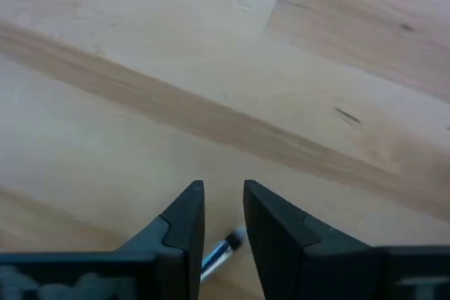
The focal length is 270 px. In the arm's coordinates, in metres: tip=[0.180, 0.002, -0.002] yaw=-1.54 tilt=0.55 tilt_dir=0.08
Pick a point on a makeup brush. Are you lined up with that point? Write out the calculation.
Makeup brush: pixel (219, 251)
Going straight down, the gripper lands at: (227, 194)
Error right in the picture ~ -0.004 m
Error up in the picture ~ -0.024 m
Picture right, in the arm's axes = (cos(yaw), sin(yaw)) = (cos(-1.54), sin(-1.54)) = (0.031, -1.000)
Picture up, in the arm's axes = (-sin(yaw), cos(yaw)) = (1.000, 0.031)
Move = error right * picture right + error up * picture up = -0.004 * (0.031, -1.000) + (-0.024) * (1.000, 0.031) = (-0.024, 0.003) m
New position = tip + move = (0.180, 0.002) + (-0.024, 0.003) = (0.156, 0.005) m
Distance to move = sqrt((-0.024)**2 + 0.003**2) = 0.024 m
Lined up (within 0.02 m)? 0.024 >= 0.02, so no
